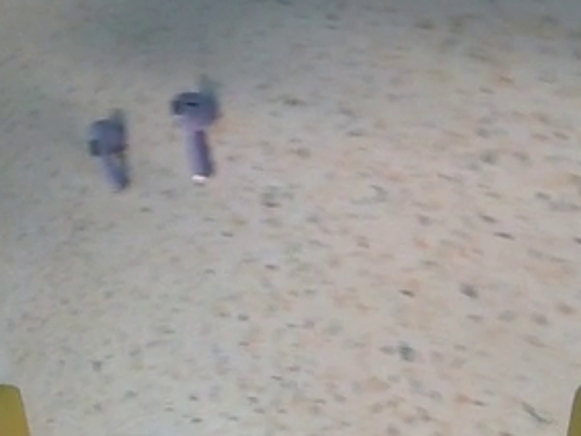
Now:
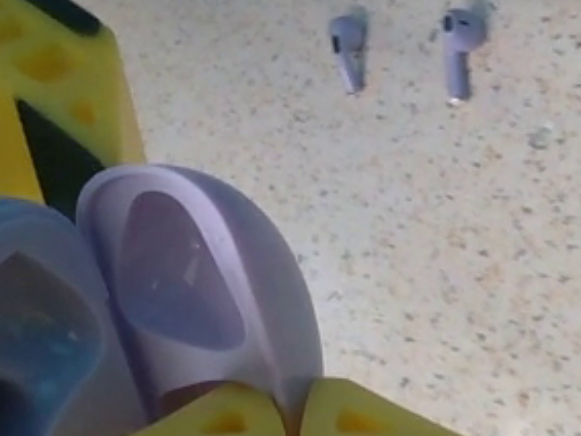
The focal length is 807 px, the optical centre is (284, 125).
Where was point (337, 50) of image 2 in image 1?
[97, 153]
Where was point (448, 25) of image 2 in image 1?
[178, 108]
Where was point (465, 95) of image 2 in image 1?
[207, 171]
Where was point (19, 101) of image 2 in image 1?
out of view
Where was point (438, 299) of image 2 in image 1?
[213, 373]
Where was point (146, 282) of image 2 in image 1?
moved
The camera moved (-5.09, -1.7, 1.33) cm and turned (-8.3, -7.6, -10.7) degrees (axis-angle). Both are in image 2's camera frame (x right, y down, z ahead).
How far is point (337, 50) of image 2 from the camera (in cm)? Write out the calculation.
Match in image 1: (97, 153)
Lens distortion: small
Corrected for the turn = (97, 153) rotated by (8.3, 7.6, 10.7) degrees = (215, 12)
Parallax in x = 215 − 337 = -122 px
Pixels from centre = 215 − 284 = -69 px
Depth = (focal length × move right − pixels from centre × move ahead) ÷ parallax = (807 × (-5.09) − (-69) × 1.33) ÷ (-122) = (-4107.63 − (-91.77)) ÷ (-122) = -4015.86 ÷ (-122) = 32.9 cm
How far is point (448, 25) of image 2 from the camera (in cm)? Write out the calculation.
Match in image 1: (178, 108)
Lens distortion: small
Corrected for the turn = (178, 108) rotated by (8.3, 7.6, 10.7) degrees = (300, -19)
Parallax in x = 300 − 448 = -148 px
Pixels from centre = 300 − 284 = 16 px
Depth = (focal length × move right − pixels from centre × move ahead) ÷ parallax = (807 × (-5.09) − 16 × 1.33) ÷ (-148) = (-4107.63 − 21.28) ÷ (-148) = -4128.91 ÷ (-148) = 27.9 cm
